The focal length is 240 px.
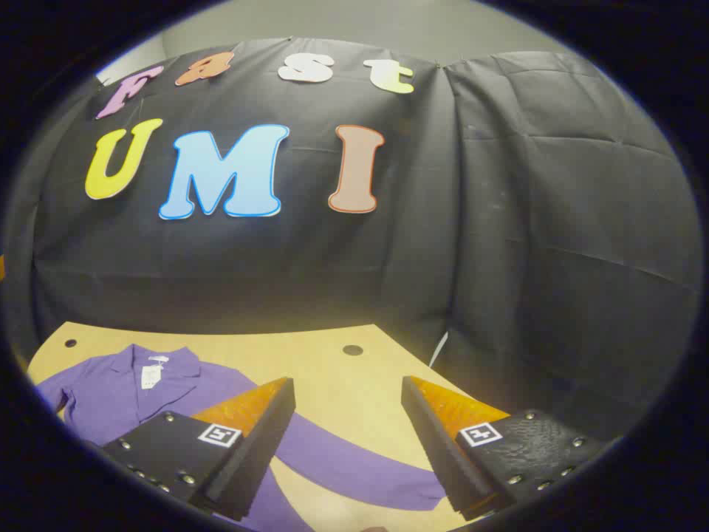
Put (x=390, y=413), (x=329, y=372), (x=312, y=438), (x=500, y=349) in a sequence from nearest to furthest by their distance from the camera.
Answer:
(x=312, y=438), (x=390, y=413), (x=329, y=372), (x=500, y=349)

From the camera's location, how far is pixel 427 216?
2.376 feet

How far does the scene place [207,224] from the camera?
0.511 meters

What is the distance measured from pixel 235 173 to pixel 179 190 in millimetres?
169

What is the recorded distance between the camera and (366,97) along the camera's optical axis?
620mm

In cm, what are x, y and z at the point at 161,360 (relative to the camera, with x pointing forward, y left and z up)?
(35.0, 42.5, -23.3)

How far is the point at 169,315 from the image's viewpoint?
497mm

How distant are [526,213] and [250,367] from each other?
2.718 ft

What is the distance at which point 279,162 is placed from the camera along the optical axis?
0.556 meters

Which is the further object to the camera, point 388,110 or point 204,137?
point 388,110

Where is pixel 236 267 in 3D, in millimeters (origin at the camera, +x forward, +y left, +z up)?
(556, 302, -2)

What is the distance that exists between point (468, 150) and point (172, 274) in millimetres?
1011

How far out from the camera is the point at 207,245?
1.702 ft

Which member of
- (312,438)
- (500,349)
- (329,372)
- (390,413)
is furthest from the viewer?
(500,349)

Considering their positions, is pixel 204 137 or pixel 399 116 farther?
pixel 399 116

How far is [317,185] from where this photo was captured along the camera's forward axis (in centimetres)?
60.4

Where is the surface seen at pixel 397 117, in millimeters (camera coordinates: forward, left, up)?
(669, -152, 592)

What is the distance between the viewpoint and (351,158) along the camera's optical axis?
24.80 inches

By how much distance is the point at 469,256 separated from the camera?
70.7cm

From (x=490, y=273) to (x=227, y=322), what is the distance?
778 millimetres

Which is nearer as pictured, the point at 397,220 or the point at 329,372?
the point at 329,372

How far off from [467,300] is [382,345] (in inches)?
13.39

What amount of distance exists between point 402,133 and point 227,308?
826 mm
